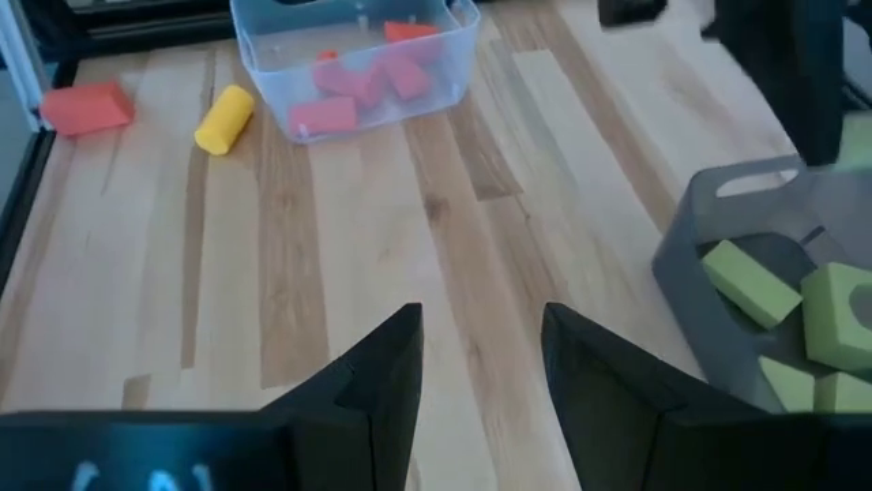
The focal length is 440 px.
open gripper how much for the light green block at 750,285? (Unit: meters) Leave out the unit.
0.031
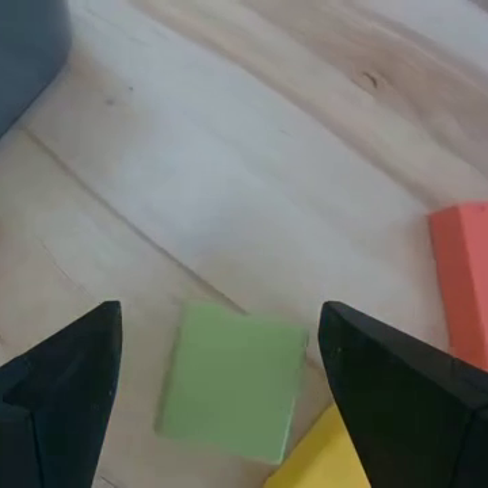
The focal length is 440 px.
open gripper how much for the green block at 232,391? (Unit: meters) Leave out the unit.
0.036
